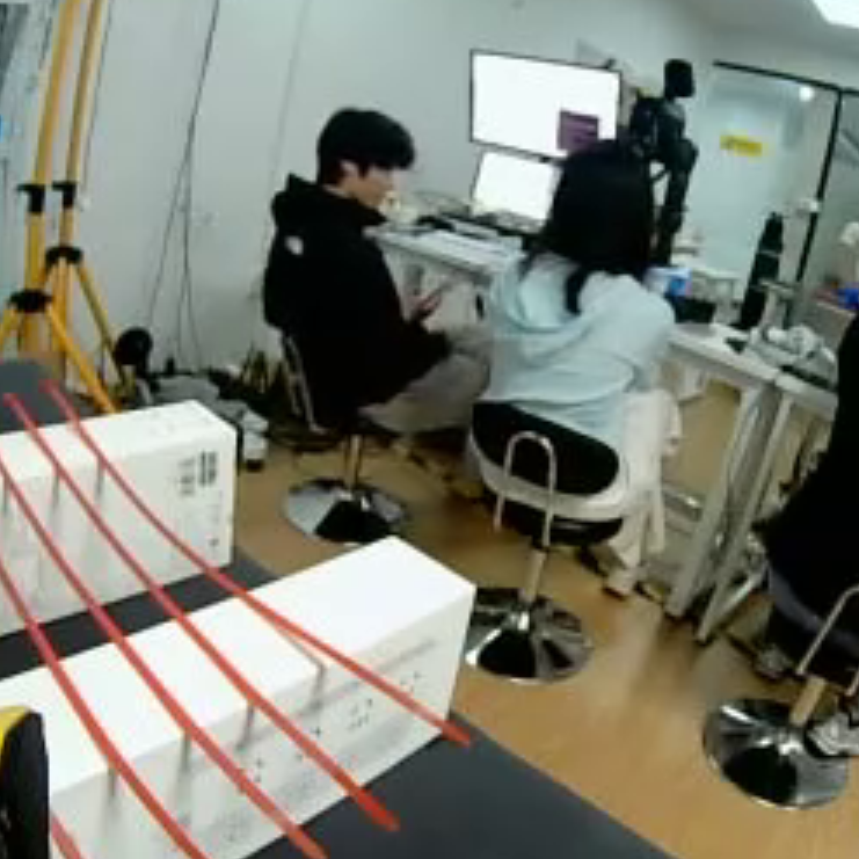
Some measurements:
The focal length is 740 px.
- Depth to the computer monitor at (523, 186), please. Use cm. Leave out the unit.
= 257.6
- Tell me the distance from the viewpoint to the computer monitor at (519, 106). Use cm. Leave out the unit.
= 245.6
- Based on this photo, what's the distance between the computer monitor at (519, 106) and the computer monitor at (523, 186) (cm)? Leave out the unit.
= 29.6
